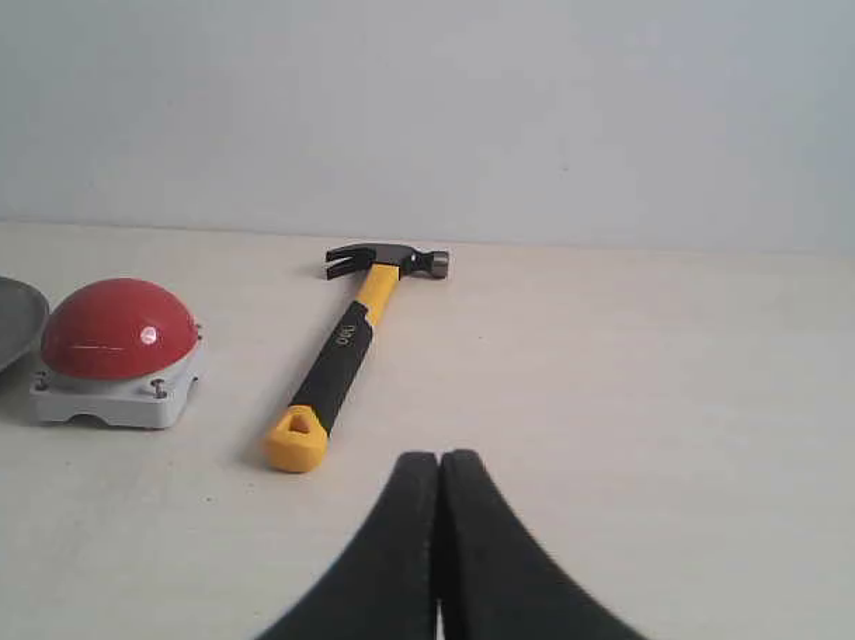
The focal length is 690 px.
Question: Does the hammer lie on the left-hand or right-hand side of the gripper?
Answer: Left

Question: Robot, how far forward along the tool axis is the red button from your fingertips?
Answer: About 25.0 cm

Question: How far does the hand have to reach forward to get level with the hammer?
Answer: About 30.4 cm

Question: Quick one: lateral offset from the jaws to the red button?
Answer: Left 17.0 cm

